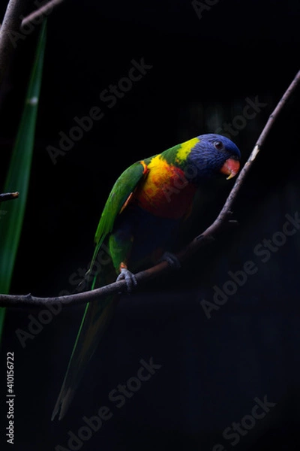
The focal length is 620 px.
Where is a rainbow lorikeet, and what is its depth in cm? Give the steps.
Position in the image: (142, 231)
Endpoints: (52, 418), (208, 134)
Span in pixels = √((208 - 52)² + (418 - 134)²) = 324 px
True span ≈ 27.0 cm
Depth = focal length · true span / span in pixels = 620 · 27.0 / 324 = 51.7 cm
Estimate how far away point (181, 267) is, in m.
0.542
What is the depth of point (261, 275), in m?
0.563
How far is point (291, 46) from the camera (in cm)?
58.9
